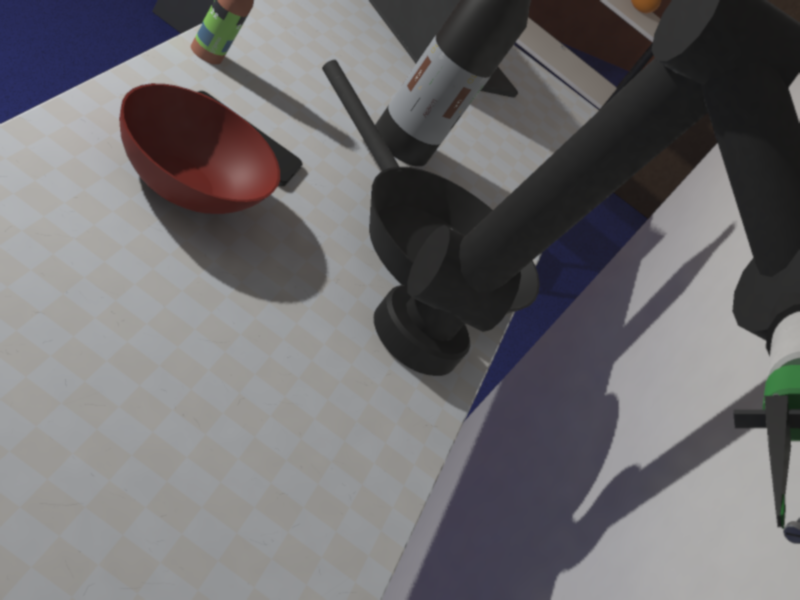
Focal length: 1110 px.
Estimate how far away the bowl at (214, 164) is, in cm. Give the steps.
True size ≈ 17.2 cm
Edges: (122, 103), (265, 198)
Apparent size = √((265 - 122)² + (198 - 103)²) = 172 px
Depth = focal length · true size / apparent size = 1110 · 17.2 / 172 = 111.0 cm
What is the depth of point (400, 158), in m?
1.474
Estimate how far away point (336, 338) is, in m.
1.124
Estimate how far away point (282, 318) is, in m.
1.098
